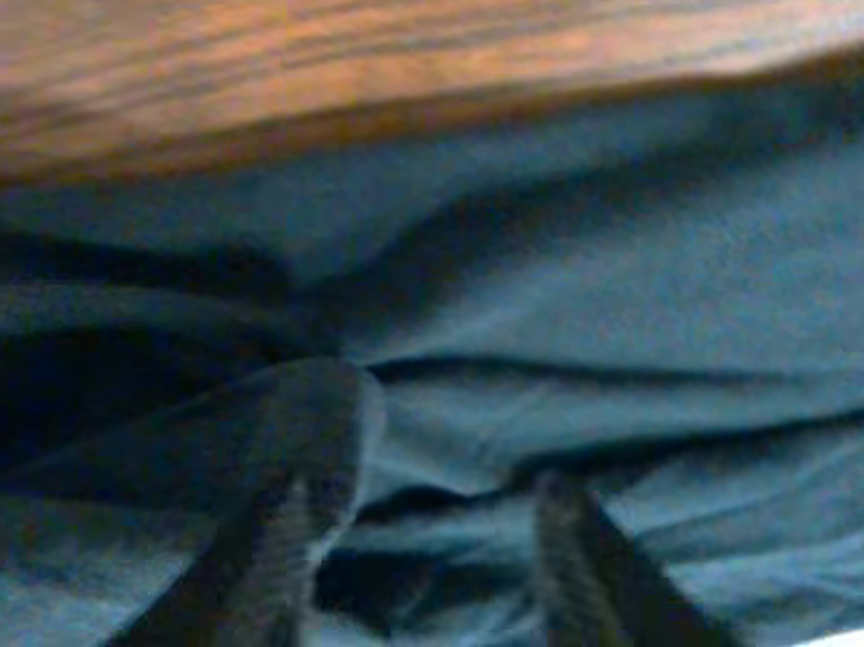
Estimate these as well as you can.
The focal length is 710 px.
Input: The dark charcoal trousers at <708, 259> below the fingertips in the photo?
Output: No.
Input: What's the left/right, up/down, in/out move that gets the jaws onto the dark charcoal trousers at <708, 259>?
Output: To get to the dark charcoal trousers at <708, 259>: 0.063 m right, 0.003 m up and 0.069 m forward.
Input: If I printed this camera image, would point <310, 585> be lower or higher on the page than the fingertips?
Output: Point <310, 585> is lower in the camera image.
